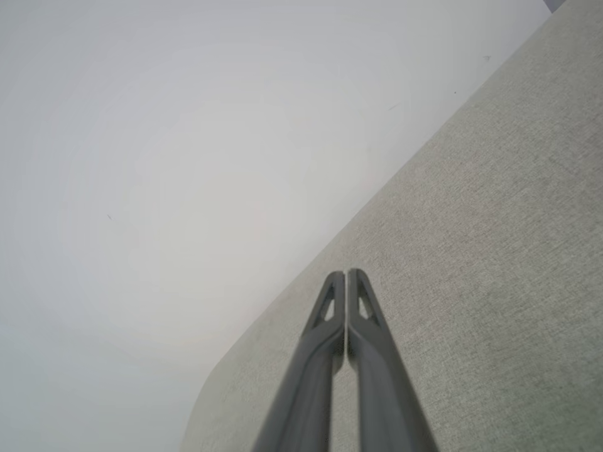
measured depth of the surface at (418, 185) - 30.8 centimetres
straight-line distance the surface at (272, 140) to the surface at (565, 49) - 42.4 centimetres
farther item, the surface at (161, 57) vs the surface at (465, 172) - The surface at (161, 57)
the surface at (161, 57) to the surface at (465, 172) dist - 46.2 centimetres
